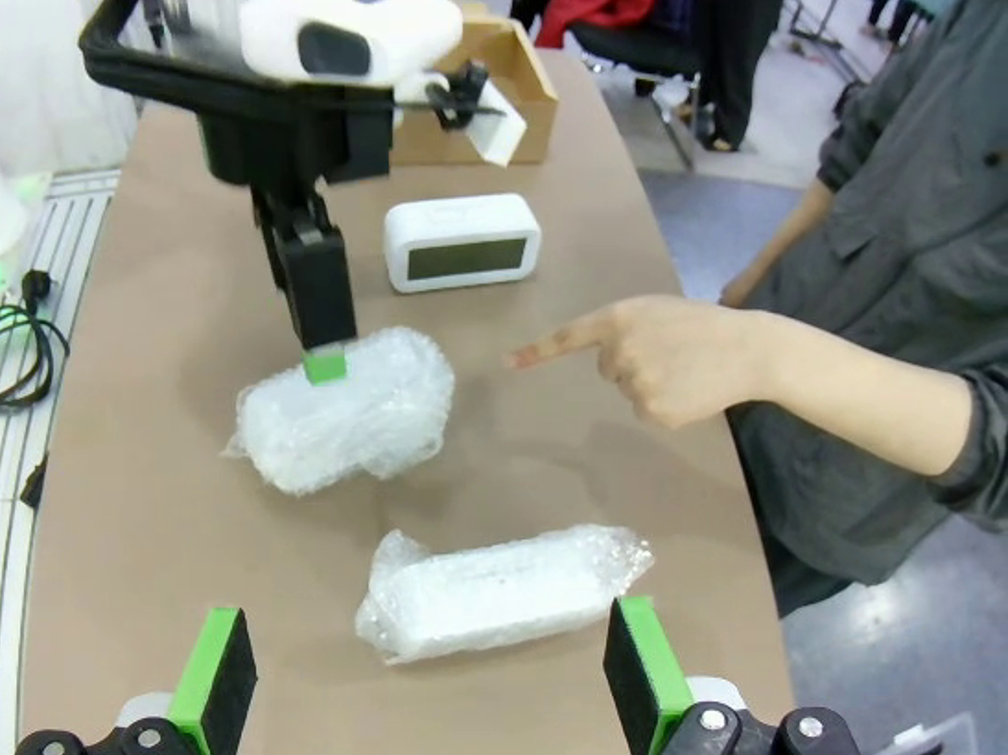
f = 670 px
**Report the depth value at the bare unwrapped clock near (465, 242). I need it in mm. A rough figure will do.**
568 millimetres

